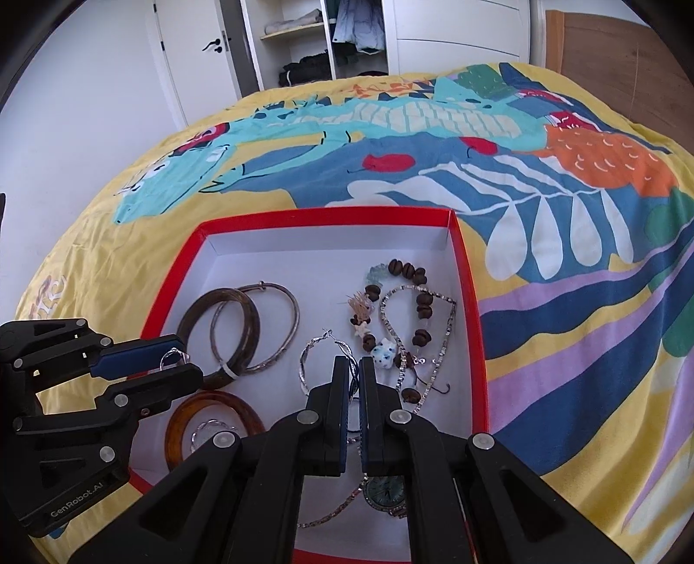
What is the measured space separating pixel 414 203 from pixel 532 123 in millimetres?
386

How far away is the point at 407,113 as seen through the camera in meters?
0.401

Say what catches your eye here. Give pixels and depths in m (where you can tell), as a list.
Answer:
- white door [195,57]
- bed [129,260]: 0.260 m
- white wardrobe [456,31]

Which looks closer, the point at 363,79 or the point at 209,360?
the point at 209,360

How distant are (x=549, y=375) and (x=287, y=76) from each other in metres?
1.699

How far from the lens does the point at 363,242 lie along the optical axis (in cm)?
19.5

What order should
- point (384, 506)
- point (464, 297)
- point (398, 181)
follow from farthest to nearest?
point (398, 181)
point (464, 297)
point (384, 506)

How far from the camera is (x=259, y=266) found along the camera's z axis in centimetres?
20.6

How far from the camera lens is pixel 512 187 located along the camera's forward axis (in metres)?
0.231

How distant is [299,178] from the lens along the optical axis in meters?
0.286

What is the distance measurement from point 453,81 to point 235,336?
2.951 feet

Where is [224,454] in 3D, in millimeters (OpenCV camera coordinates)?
(-36, 44, 59)

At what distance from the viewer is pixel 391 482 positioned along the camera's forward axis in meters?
0.103

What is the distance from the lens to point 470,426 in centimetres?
10.7

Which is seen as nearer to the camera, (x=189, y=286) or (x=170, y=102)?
(x=189, y=286)

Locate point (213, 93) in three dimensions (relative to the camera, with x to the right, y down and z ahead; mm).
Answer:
(-989, -1427, 1285)

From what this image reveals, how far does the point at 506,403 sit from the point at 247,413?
14.6cm

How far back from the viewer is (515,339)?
141mm
